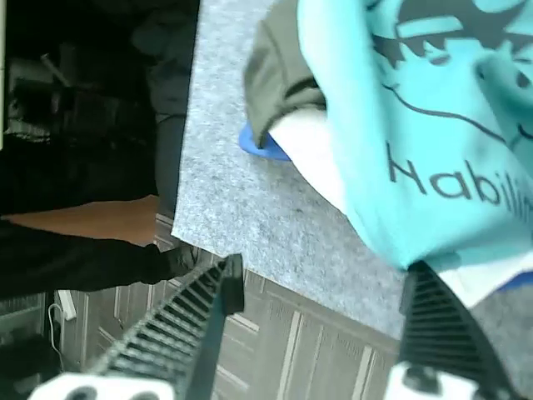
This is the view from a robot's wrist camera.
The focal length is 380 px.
Depth to the surface at 410,60, please. A rough figure will do.
Answer:
201 mm
How far from the camera would you say the surface at 523,309 is? A rough figure will do.
Answer:
248 mm
hey which is further back, the surface at 115,314 or the surface at 63,339
Answer:
the surface at 63,339
which is deeper the surface at 507,298 or the surface at 319,203
Answer:
the surface at 319,203
what is distance of the surface at 313,151 to the camera
A rough figure will do.
Answer:
256 mm
Could you tell me how far apart the surface at 115,314 and the surface at 410,60 really are? A rough figure will do.
Answer:
1931 mm
How much is the distance from the surface at 507,298 to the surface at 63,339? A rough figure will do.
Answer:
2448 mm
